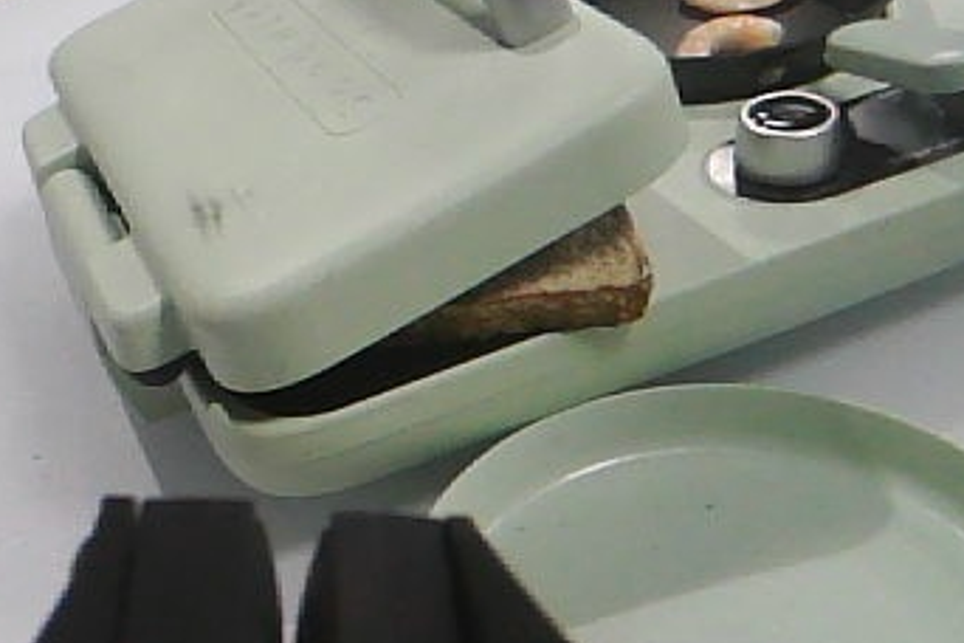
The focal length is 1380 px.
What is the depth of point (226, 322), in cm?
39.0
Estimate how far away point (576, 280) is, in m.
0.416
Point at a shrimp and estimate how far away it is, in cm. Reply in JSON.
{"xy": [734, 35], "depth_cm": 55.5}
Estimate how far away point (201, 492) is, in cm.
47.5
